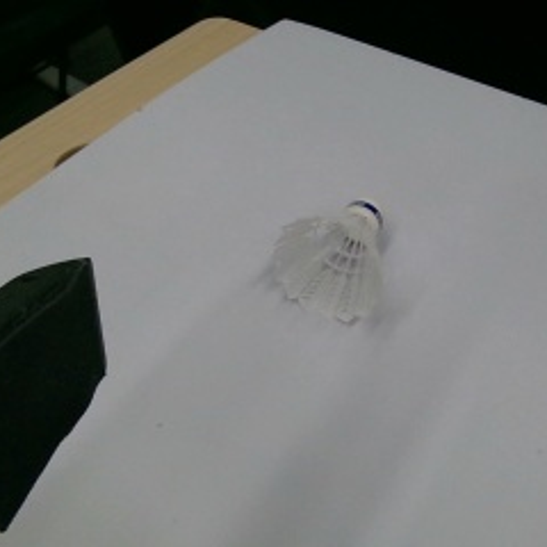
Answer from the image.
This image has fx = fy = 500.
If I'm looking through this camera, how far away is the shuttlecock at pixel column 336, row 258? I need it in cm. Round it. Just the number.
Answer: 31
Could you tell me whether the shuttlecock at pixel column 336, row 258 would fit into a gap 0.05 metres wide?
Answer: No
